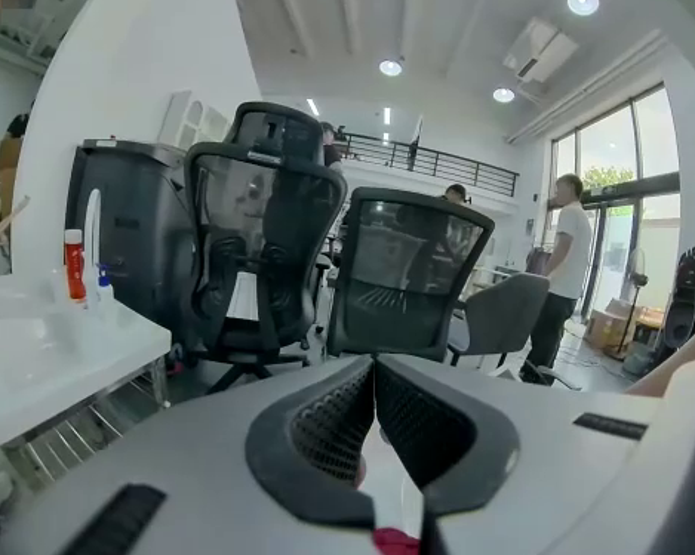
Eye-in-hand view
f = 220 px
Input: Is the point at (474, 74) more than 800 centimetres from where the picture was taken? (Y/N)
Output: N.
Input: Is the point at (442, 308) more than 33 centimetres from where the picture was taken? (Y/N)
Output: Y.
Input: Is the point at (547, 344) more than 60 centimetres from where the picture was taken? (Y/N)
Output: Y.
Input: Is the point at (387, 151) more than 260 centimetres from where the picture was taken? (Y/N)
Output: Y.
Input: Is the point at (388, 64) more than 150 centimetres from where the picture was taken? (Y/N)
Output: Y.
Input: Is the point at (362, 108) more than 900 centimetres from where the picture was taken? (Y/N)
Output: N.
